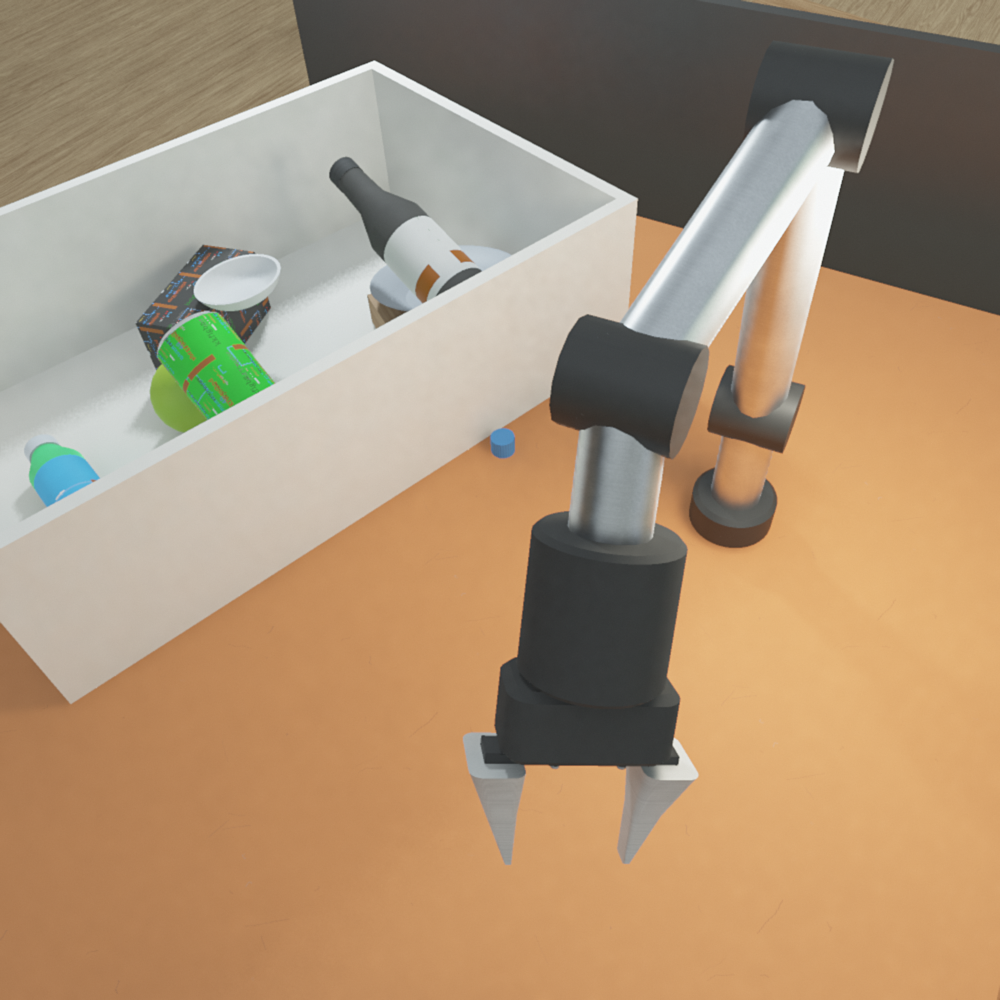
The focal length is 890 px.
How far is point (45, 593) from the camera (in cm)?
59.9
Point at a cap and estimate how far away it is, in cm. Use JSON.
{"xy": [502, 443], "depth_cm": 81.2}
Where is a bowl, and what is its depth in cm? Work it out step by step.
Position in the image: (238, 282)
Edges: (196, 297), (279, 270)
Size in the image = sqrt((279 - 196)**2 + (297 - 270)**2) = 87 px
Actual size ~ 8.3 cm
Depth = focal length * actual size / size in the image = 890 * 8.3 / 87 = 84.9 cm
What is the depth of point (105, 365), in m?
0.928
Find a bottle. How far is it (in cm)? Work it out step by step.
Position in the image: (404, 235)
Edges: (374, 249), (419, 206)
Size in the image = sqrt((419 - 374)**2 + (249 - 206)**2) = 62 px
Actual size ~ 5.7 cm
Depth = focal length * actual size / size in the image = 890 * 5.7 / 62 = 81.8 cm
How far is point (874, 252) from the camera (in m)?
1.088
